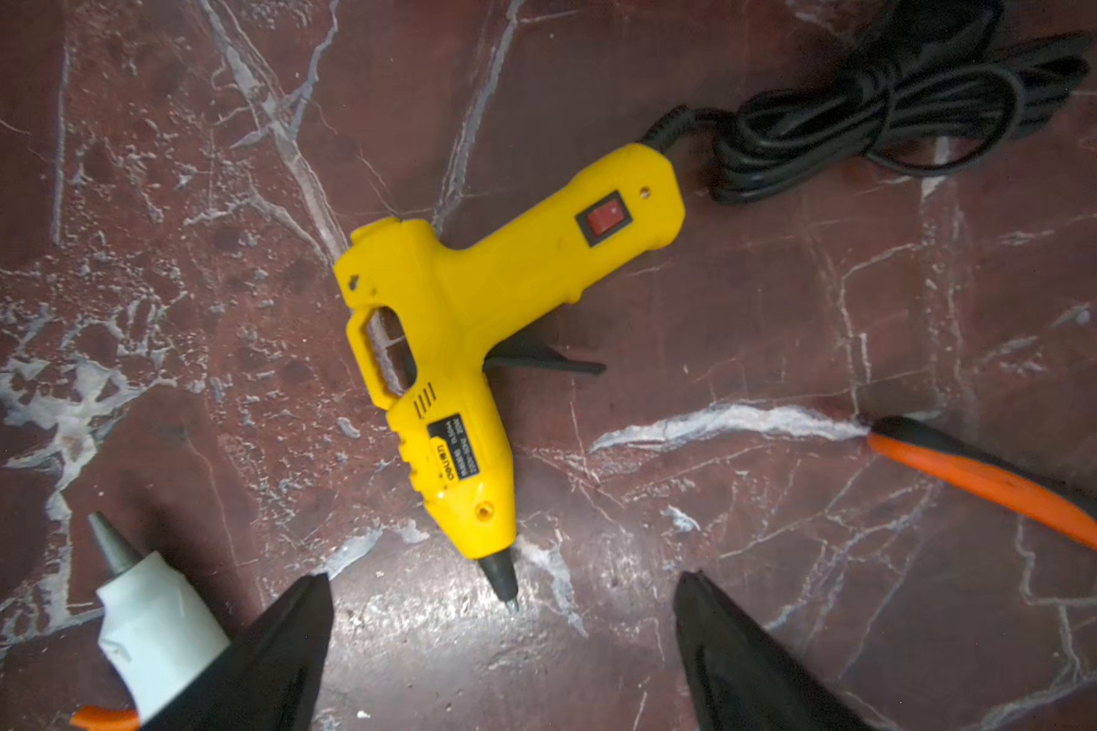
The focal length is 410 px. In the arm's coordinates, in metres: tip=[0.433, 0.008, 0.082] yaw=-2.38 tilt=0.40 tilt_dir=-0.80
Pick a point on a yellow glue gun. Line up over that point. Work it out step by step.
Yellow glue gun: at (469, 304)
Where the gripper would land: (503, 514)
Error right in the image: about -0.011 m
Error up in the image: about 0.066 m
Image right, in the arm's axes = (cos(yaw), sin(yaw)) = (cos(-2.38), sin(-2.38)) = (-0.724, -0.690)
Image up, in the arm's axes = (-sin(yaw), cos(yaw)) = (0.690, -0.724)
Move = error right * image right + error up * image up = -0.011 * (-0.724, -0.690) + 0.066 * (0.690, -0.724) = (0.054, -0.040) m
Goal = tip + move = (0.433, 0.008) + (0.054, -0.040) = (0.487, -0.032) m
Distance to move = sqrt(0.054^2 + (-0.040)^2) = 0.067 m
Lined up already (within 0.02 m)? 0.067 >= 0.02, so no
